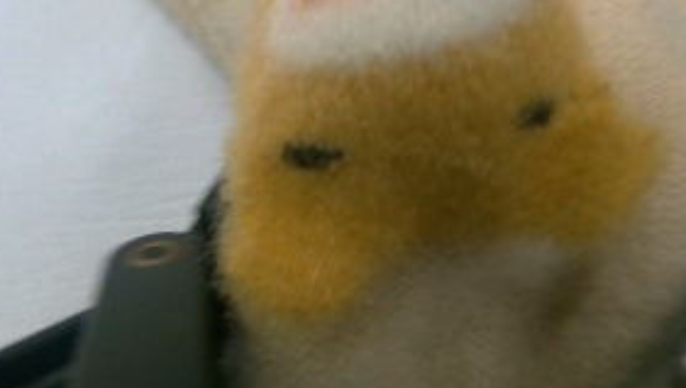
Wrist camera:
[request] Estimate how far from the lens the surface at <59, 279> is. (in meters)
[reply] 0.114 meters.
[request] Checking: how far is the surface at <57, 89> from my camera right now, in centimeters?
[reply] 12.2 centimeters.
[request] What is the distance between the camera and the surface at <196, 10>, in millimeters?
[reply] 100 millimeters.
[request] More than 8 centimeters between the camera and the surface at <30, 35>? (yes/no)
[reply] Yes.
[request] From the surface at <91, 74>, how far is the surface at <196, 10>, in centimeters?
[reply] 3.6 centimeters.
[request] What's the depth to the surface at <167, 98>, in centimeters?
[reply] 11.9 centimeters.
